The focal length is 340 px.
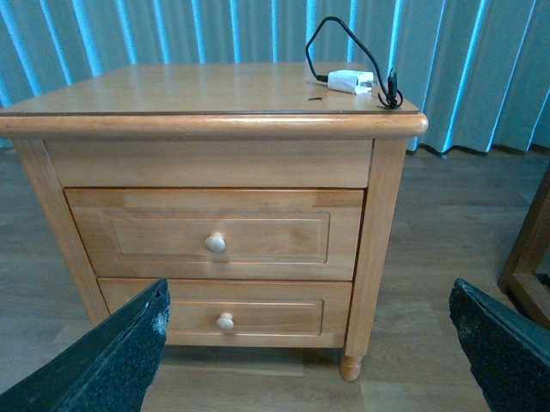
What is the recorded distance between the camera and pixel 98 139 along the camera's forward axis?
38.6cm

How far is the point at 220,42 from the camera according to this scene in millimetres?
1266

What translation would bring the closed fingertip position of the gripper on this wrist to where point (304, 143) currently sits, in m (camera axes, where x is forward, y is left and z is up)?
(0.283, -0.025, 0.097)

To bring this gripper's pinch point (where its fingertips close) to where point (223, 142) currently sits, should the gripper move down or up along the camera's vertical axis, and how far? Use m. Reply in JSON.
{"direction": "up", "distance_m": 0.099}

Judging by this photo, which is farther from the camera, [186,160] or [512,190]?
[512,190]

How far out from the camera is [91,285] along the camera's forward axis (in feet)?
1.662

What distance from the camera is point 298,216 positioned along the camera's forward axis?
0.433 m

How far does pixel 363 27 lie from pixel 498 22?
1.512 ft

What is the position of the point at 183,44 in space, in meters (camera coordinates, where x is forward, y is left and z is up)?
(1.280, 0.347, 0.626)

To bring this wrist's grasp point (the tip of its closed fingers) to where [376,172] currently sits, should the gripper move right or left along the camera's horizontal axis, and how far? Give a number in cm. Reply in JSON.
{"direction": "right", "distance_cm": 11.0}

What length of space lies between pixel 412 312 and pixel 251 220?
0.514 metres

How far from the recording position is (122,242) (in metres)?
0.465

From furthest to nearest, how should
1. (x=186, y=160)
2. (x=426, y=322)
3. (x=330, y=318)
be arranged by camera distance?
(x=426, y=322), (x=330, y=318), (x=186, y=160)

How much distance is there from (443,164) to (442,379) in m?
1.029

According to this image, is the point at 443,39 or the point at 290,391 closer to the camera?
the point at 290,391

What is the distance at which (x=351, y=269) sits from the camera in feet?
1.559

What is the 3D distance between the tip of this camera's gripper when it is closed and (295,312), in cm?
44.5

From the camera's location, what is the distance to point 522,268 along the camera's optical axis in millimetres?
758

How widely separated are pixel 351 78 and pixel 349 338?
0.395m

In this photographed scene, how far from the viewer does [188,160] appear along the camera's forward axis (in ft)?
1.310

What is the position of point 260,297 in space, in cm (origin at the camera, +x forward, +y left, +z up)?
(50.9, 2.2, -13.0)

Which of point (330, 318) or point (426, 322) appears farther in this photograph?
point (426, 322)

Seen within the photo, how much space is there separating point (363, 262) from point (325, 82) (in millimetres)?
263

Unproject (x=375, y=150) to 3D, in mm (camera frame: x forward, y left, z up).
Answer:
(383, -113, 67)

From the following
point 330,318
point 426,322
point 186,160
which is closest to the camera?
point 186,160

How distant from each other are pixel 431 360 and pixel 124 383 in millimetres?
720

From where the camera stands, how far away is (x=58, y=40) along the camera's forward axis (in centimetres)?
130.3
